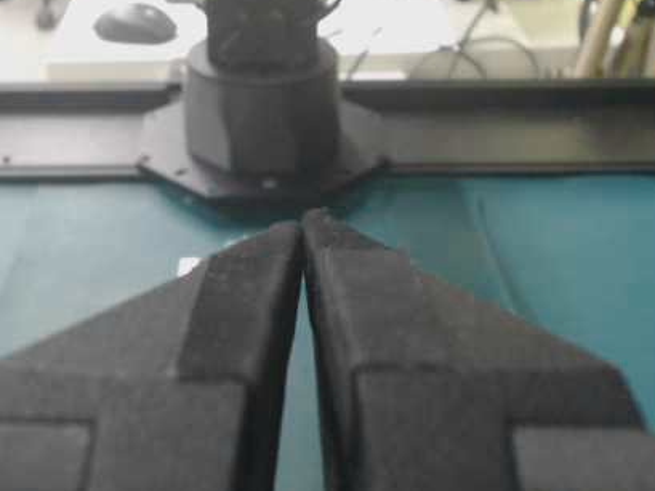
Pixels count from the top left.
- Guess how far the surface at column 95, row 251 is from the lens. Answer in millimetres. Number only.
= 699
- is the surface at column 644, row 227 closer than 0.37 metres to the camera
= no
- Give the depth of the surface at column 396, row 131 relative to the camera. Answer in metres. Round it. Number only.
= 0.87
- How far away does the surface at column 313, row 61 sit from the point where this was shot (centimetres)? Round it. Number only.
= 72
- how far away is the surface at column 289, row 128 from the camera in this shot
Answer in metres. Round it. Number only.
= 0.72
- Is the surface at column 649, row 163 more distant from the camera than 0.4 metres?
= yes
